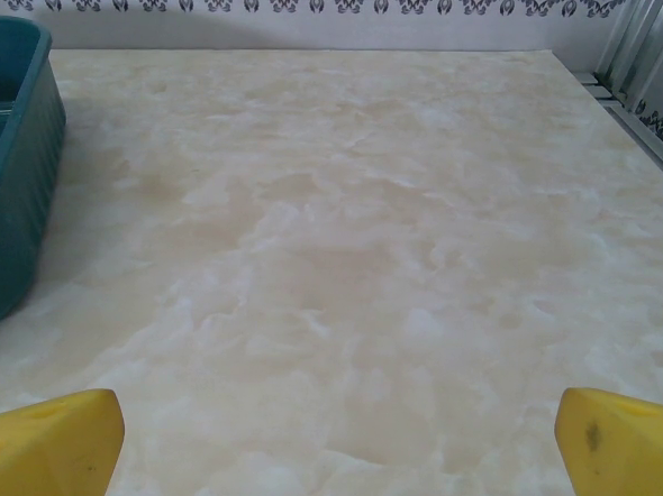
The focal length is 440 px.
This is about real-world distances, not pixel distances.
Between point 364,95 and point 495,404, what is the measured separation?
10.59 inches

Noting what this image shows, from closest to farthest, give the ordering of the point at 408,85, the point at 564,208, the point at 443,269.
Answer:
the point at 443,269, the point at 564,208, the point at 408,85

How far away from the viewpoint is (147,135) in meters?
0.319

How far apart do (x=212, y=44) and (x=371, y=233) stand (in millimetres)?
295

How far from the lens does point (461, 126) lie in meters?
0.332

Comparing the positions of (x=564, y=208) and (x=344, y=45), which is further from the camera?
(x=344, y=45)

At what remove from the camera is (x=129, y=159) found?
11.67 inches

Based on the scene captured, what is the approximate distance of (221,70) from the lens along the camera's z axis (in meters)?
0.396

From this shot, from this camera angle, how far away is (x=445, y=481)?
0.158 meters

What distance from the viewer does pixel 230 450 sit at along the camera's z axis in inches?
6.53

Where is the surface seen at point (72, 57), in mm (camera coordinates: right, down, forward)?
(-243, -179, 413)

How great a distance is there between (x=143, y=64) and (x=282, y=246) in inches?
10.81

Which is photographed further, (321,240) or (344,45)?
(344,45)

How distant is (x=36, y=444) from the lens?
0.227 ft

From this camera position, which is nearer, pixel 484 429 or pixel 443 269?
pixel 484 429

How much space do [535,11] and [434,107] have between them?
0.169 metres

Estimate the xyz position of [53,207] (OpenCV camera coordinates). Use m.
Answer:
(-0.165, -0.024, 0.262)

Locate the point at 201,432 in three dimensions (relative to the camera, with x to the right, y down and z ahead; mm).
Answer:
(-50, 71, 171)

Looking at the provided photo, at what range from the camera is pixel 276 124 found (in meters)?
0.332

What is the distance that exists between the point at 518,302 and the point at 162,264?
0.182 meters

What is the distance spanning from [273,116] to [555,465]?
285mm

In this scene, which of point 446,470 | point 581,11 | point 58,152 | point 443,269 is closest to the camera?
point 446,470

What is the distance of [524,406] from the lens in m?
0.179
